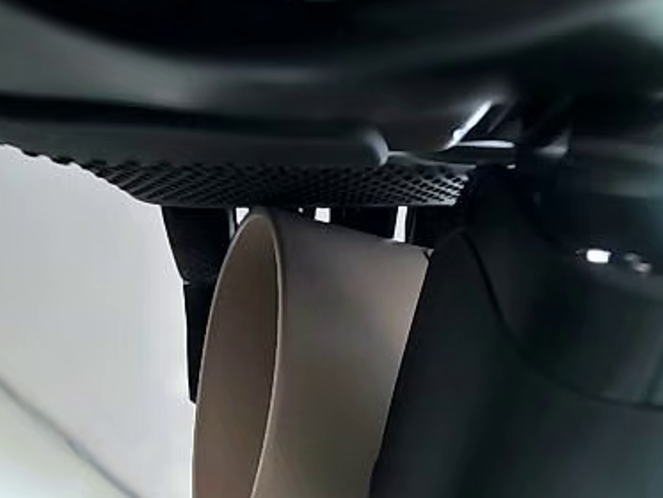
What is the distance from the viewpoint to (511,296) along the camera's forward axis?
6.3 centimetres

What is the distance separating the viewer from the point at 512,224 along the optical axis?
6.3 cm

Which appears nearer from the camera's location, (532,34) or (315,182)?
(532,34)

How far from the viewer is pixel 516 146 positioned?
0.217 ft

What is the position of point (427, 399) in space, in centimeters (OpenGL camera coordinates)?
(1.4, -2.1, -7.4)

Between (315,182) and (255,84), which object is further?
(315,182)

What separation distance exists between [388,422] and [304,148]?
4.6 centimetres

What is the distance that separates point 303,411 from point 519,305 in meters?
0.048

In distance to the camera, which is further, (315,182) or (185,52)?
(315,182)

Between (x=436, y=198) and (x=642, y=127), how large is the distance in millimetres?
45

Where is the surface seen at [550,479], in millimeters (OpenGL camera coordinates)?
(27, -29, -64)

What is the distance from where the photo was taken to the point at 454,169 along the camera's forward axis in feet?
0.281

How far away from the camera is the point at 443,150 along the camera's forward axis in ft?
0.227

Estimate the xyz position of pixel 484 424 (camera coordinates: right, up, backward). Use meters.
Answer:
(0.020, -0.022, -0.066)

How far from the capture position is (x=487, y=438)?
2.61 inches

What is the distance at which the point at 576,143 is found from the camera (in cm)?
5.9

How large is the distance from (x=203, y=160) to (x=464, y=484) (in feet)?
0.179

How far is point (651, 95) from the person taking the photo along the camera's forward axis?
5.7 cm

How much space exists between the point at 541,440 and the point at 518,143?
36mm

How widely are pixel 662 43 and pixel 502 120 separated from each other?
0.016 metres

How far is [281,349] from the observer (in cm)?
9.5
